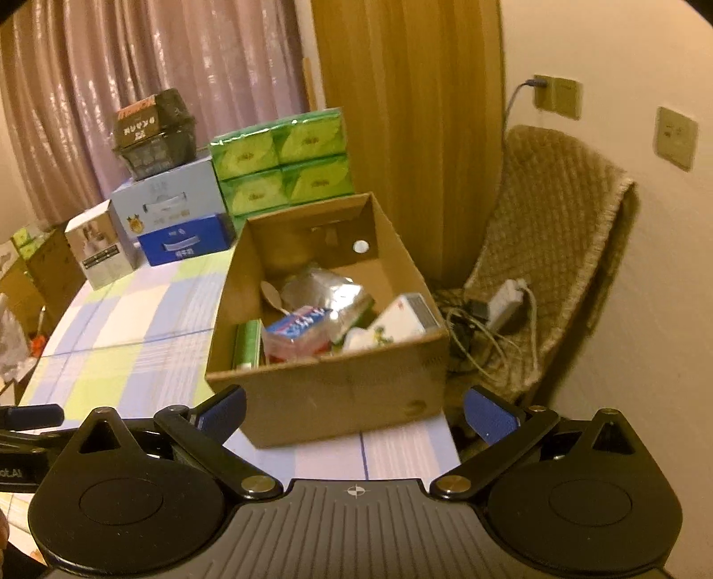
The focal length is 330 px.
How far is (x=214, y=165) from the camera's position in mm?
571

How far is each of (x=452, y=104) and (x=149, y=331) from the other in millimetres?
887

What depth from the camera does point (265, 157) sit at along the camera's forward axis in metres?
0.574

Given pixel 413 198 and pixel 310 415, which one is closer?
pixel 310 415

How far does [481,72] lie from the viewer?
68.3cm

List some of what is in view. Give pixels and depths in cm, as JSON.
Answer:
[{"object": "open cardboard box", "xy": [339, 392], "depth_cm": 28.9}, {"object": "white carton", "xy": [403, 319], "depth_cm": 28.1}, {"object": "charger", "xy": [504, 303], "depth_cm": 76.5}, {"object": "shiny foil bag", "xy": [330, 290], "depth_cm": 44.7}, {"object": "green tube", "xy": [247, 343], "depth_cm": 35.4}, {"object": "padded chair", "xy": [553, 250], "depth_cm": 63.5}]

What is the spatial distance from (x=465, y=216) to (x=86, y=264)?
1080 millimetres

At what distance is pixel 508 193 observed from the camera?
2.544 feet

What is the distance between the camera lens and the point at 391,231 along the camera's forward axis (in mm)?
416

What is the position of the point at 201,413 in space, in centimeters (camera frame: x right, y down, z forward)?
(-4.8, 3.3, 9.3)

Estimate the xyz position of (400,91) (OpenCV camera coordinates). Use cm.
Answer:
(11.4, -54.4, 70.2)

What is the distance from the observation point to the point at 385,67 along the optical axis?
0.657m

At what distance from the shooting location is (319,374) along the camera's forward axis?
271 millimetres

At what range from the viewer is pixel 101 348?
19.84 inches

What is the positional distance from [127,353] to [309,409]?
1.336 feet

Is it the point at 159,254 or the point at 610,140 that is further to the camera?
the point at 159,254

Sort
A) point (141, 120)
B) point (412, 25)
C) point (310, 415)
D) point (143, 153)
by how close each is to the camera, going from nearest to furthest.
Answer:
point (310, 415), point (141, 120), point (143, 153), point (412, 25)

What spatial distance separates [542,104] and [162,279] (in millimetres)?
976
